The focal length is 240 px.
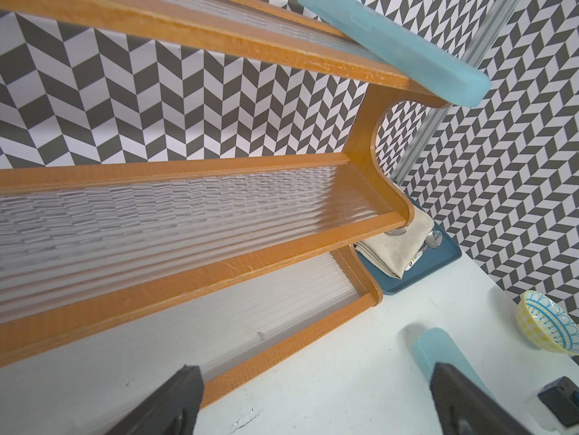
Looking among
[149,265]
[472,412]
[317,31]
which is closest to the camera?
[472,412]

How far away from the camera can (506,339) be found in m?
0.426

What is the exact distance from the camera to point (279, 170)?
29.9 centimetres

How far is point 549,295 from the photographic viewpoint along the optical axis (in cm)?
52.5

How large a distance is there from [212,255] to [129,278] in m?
0.056

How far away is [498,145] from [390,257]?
0.382 m

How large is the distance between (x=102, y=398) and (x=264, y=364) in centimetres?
15.4

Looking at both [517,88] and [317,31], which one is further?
[517,88]

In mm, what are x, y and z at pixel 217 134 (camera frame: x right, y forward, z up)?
(-103, 365, 112)

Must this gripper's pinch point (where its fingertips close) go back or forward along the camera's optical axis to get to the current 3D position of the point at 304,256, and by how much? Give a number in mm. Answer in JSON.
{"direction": "forward", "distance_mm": 128}

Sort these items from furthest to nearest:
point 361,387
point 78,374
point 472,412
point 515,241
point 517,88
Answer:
point 515,241, point 517,88, point 361,387, point 78,374, point 472,412

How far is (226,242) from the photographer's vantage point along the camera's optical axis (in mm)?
210

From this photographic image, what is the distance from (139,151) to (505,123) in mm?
714

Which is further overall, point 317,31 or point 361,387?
point 361,387

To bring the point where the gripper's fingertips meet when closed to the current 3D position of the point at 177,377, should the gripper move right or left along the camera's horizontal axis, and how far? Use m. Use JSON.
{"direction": "left", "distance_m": 0.044}

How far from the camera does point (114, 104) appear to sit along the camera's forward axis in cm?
28.2

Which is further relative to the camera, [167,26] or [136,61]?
[136,61]

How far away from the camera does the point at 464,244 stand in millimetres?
652

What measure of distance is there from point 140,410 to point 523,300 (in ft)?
2.072

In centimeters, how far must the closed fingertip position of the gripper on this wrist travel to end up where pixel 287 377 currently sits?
23.7

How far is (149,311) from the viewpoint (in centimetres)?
15.5

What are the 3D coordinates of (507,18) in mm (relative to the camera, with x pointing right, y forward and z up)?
(438, 488, 376)

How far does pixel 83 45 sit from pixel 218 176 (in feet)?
0.528

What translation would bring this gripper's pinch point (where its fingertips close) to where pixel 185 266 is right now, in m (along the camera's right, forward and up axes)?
(-0.082, 0.091, 0.020)

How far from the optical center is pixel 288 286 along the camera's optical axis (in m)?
0.360

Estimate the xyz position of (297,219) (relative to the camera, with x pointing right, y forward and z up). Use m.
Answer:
(0.010, 0.252, -0.003)

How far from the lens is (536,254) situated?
53.2cm
